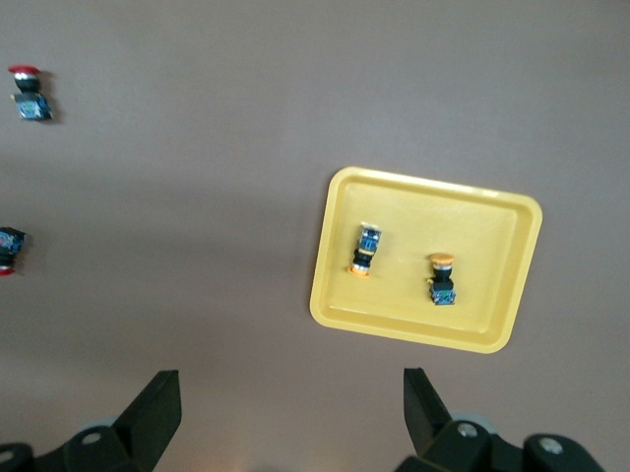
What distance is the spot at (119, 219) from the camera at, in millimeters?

641mm.

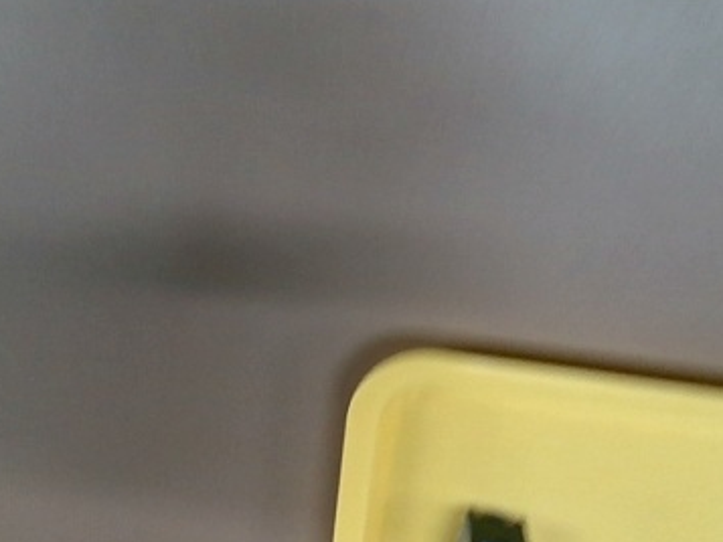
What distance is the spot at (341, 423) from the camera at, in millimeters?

385mm.

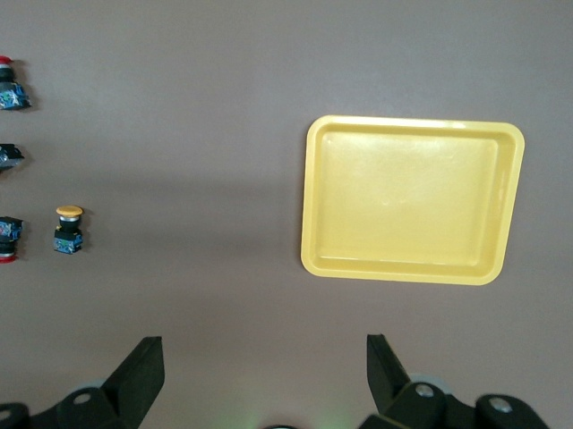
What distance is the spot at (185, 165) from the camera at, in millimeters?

584mm.

